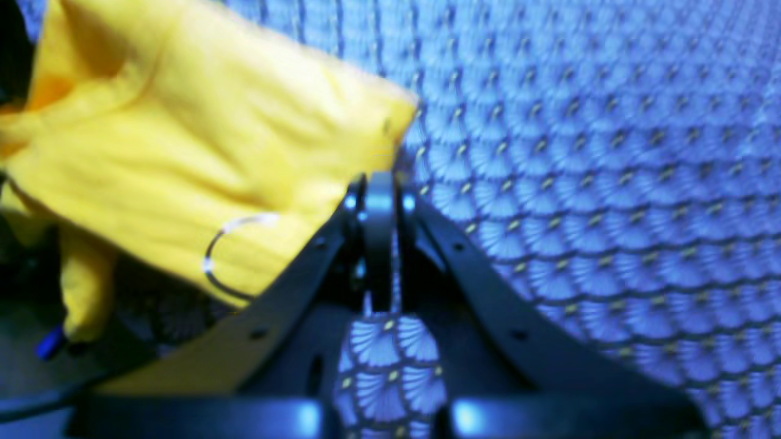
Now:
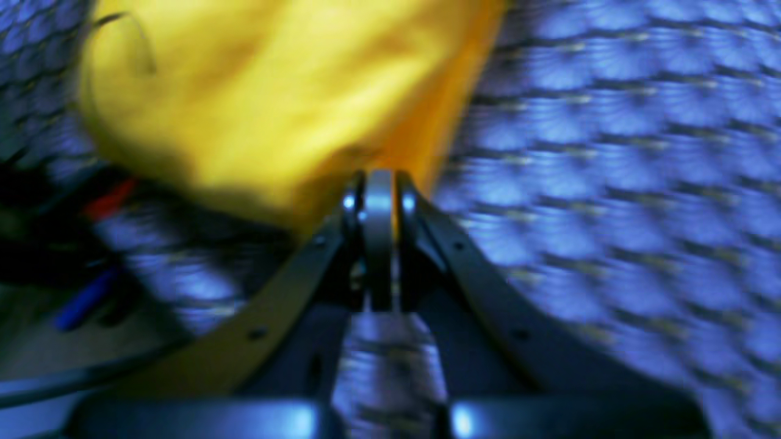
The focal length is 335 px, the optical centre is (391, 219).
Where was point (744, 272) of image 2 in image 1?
[583, 323]
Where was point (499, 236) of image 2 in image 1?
hidden
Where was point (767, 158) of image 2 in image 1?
[602, 243]
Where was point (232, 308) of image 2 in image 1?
hidden
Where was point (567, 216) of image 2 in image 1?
hidden
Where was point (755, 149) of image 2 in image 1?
[595, 236]
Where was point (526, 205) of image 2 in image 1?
hidden
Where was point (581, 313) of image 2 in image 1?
hidden
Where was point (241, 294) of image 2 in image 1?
hidden
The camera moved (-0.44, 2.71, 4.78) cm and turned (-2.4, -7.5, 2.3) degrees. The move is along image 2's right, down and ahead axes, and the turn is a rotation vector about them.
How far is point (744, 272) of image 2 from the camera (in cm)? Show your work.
Match in image 1: (583, 323)
Lens distortion: small
Corrected for the turn = (583, 323) rotated by (2.4, 7.5, -2.3) degrees = (648, 307)
Shift in x = 648 - 744 = -96 px
Pixels from centre = 648 - 391 = 257 px
Depth = (focal length * move right - pixels from centre * move ahead) / shift = (335 * (-0.44) - 257 * 4.78) / (-96) = (-147.4 - 1228.46) / (-96) = -1375.86 / (-96) = 14.3 cm
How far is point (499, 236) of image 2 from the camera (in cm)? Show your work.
Match in image 1: hidden, so can't triangulate
Depth ~ 14.8 cm
